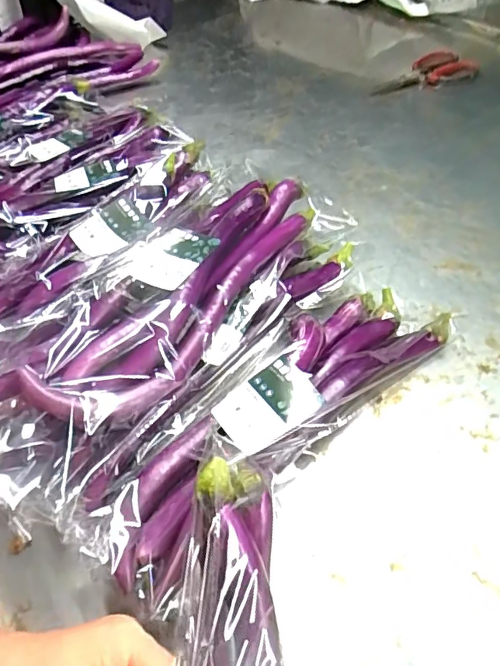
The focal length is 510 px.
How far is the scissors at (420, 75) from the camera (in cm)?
85.6
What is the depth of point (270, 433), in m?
0.415
